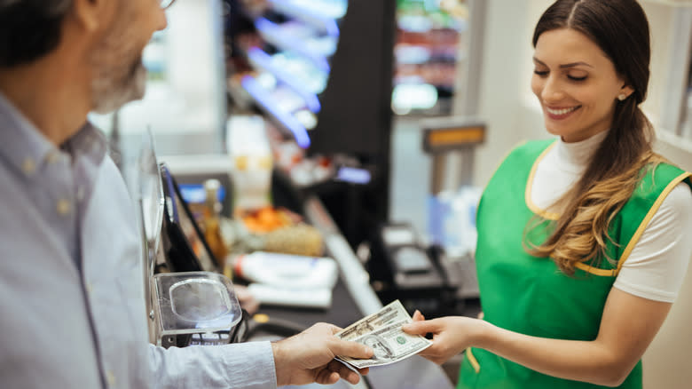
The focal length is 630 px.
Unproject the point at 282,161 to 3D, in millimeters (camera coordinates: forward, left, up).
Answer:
(4828, 489, 256)

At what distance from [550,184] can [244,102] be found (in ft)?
17.2

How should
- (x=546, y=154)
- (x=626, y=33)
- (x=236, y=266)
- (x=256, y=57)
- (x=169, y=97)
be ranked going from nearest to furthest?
(x=626, y=33) < (x=546, y=154) < (x=236, y=266) < (x=169, y=97) < (x=256, y=57)

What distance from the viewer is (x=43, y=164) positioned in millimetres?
939

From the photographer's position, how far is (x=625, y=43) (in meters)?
1.30

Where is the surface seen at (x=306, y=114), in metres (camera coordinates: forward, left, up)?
(4.50, 0.28, 0.58)

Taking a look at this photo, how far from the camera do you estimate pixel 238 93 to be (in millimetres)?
6602

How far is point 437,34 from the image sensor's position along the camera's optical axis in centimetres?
938

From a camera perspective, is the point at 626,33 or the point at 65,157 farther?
the point at 626,33

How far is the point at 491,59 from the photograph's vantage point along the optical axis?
3445mm

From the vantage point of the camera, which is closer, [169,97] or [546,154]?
[546,154]

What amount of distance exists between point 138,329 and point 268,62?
492 centimetres

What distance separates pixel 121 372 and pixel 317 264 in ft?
5.42

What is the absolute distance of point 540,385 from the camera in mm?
1495

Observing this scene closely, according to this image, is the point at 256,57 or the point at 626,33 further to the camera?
the point at 256,57

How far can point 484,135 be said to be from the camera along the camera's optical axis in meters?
3.15

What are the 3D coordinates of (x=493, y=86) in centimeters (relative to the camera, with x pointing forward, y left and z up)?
(338, -80, 58)

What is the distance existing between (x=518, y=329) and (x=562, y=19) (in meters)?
0.71

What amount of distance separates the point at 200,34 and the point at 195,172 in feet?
6.40

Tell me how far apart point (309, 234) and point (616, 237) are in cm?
175

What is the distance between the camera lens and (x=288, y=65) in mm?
5211

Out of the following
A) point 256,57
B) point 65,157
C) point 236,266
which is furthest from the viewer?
point 256,57

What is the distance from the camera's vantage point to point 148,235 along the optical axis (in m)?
1.84
